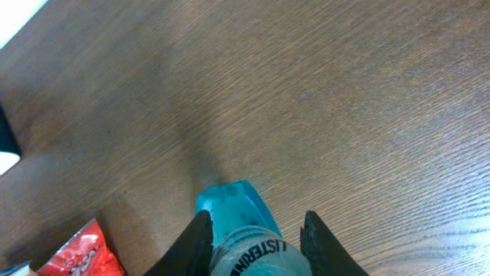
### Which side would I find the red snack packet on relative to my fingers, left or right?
left

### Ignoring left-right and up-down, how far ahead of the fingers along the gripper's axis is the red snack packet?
approximately 106 mm

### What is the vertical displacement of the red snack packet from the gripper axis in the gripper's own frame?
down: 150 mm

